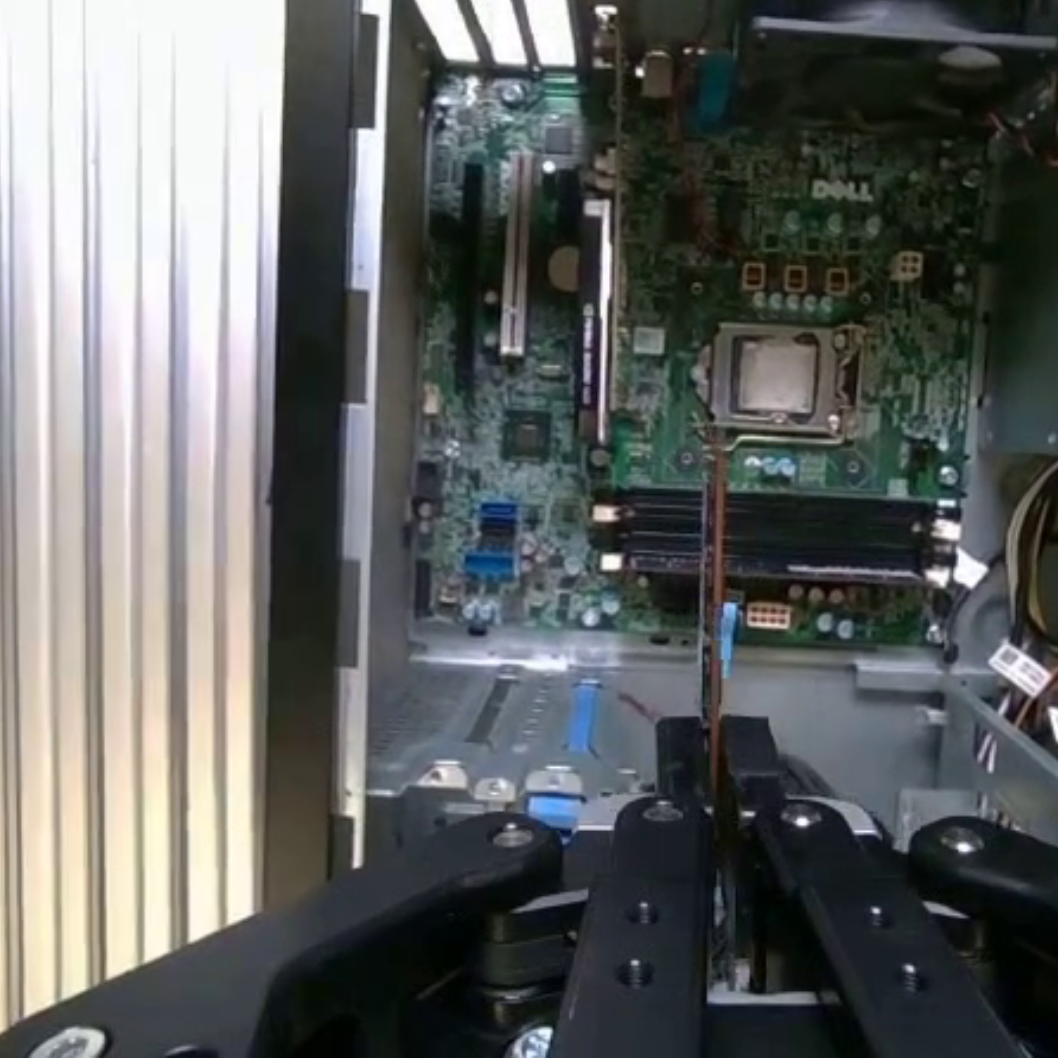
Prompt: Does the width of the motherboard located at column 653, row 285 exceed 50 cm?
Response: No

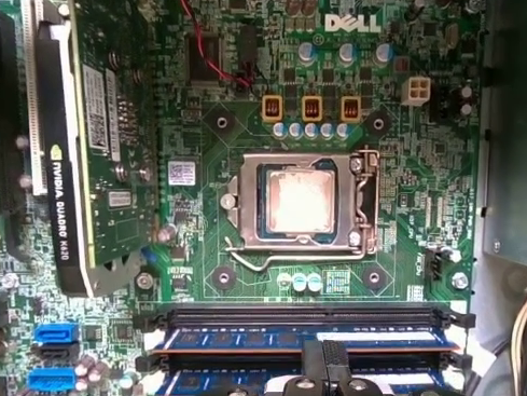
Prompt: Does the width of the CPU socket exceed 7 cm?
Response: No

